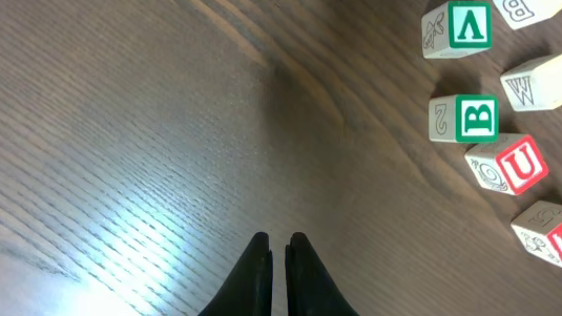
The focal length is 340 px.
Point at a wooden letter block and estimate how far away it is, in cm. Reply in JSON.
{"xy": [554, 232], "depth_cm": 22.3}
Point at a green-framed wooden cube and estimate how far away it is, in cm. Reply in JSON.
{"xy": [458, 22], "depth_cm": 21.4}
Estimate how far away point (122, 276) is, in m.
0.220
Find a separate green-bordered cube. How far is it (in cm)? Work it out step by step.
Position in the image: (477, 106)
Opposite edges: (476, 95), (476, 142)
Size in the image = 142 − 95 = 47 px
Physical size ≈ 3.0 cm
Distance from the camera = focal length × physical size / size in the image = 340 × 3.0 / 47 = 21.7 cm
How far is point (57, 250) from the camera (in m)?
0.215
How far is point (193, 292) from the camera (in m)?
0.226
